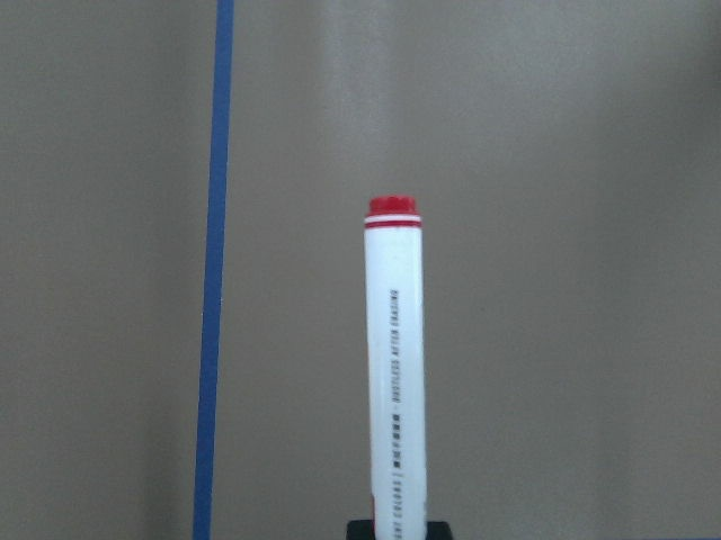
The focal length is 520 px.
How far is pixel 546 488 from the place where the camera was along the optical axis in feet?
1.076

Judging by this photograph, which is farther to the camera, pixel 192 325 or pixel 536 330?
pixel 536 330

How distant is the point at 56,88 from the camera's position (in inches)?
11.86

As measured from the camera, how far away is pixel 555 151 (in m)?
0.335

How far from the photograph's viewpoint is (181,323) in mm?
306

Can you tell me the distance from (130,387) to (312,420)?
10.7cm

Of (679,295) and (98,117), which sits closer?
(98,117)

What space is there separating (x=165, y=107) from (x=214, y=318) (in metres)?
0.128

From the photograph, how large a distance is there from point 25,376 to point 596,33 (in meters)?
0.408

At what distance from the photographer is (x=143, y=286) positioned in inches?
11.99

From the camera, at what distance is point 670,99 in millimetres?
345

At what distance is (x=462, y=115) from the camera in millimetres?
328

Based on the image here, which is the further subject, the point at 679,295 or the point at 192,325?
the point at 679,295

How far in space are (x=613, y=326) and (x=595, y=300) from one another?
0.068 feet

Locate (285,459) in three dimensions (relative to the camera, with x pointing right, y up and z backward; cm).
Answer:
(-4.5, -11.2, -31.1)

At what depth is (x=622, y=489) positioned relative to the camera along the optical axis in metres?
0.334

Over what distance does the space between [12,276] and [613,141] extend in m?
0.375

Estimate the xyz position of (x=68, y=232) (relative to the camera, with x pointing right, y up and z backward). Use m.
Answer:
(-0.168, 0.023, -0.301)

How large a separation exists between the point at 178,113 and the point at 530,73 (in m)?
0.220

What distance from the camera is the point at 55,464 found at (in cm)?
29.7

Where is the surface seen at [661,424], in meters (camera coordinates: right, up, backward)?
(0.196, -0.100, -0.340)
